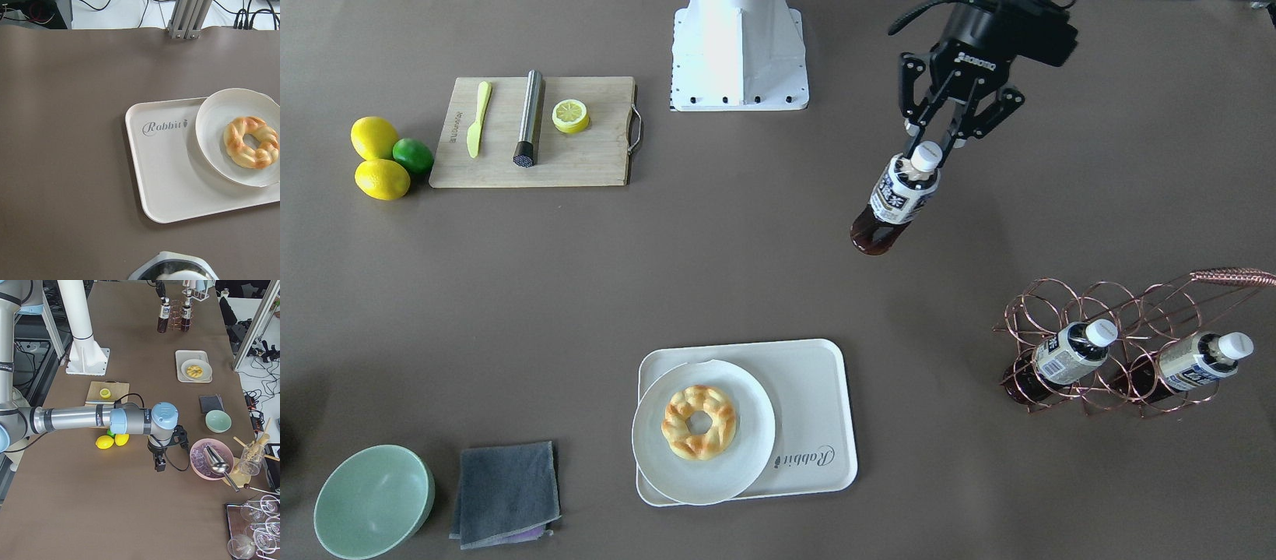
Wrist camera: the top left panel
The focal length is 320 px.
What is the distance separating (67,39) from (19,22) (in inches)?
7.01

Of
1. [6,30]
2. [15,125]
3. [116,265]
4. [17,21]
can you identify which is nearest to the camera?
[116,265]

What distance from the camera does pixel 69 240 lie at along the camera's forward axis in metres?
0.458

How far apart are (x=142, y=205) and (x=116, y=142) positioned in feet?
0.393

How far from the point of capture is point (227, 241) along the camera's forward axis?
487 millimetres

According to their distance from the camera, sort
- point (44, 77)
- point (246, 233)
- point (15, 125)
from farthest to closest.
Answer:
point (44, 77) > point (15, 125) > point (246, 233)

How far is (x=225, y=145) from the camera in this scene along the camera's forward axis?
0.562 m

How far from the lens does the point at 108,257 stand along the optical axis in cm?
45.4

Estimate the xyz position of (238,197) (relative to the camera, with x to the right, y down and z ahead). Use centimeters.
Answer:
(16.6, 9.8, 52.3)

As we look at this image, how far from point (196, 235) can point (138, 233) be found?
92 mm

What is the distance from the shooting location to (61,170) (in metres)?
0.507

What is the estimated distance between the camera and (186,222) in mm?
493

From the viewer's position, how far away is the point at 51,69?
594mm

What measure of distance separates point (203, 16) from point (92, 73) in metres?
0.247

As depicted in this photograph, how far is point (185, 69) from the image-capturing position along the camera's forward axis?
0.639 metres

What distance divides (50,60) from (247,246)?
47.4 cm

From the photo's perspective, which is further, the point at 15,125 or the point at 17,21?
the point at 17,21

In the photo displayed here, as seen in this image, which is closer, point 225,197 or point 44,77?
point 225,197

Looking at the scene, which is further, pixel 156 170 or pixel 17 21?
pixel 17 21

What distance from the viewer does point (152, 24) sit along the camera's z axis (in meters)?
0.835

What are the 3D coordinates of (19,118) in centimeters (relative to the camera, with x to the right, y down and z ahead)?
(-19.8, -3.6, 53.9)

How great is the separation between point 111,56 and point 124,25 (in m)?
0.231

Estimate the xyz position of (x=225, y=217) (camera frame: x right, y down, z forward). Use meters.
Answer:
(0.138, 0.126, 0.505)
